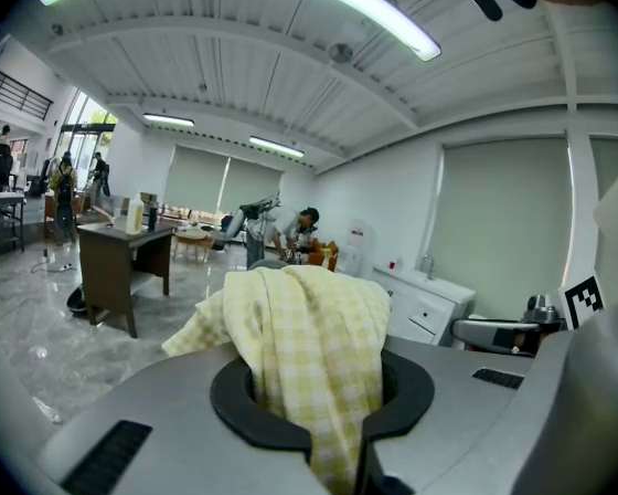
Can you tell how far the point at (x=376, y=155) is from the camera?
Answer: 107.5 inches
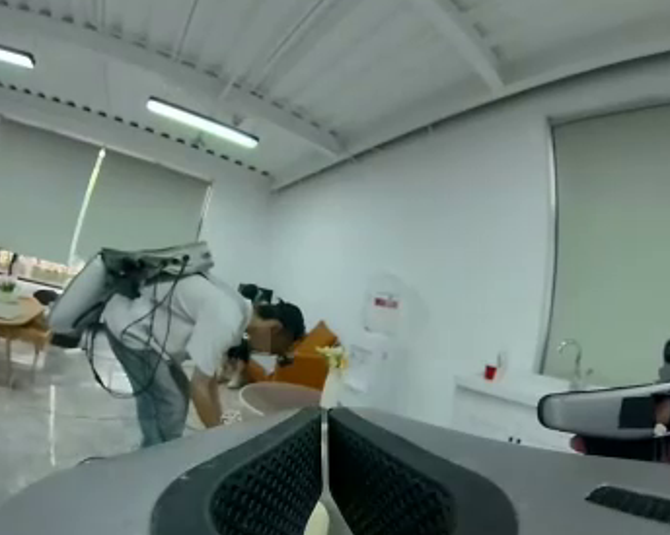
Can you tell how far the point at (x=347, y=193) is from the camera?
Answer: 127.1 inches
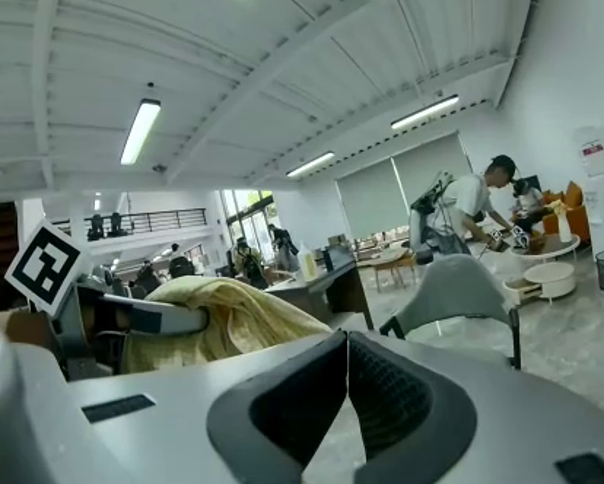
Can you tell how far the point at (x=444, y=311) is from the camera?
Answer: 31.1 inches
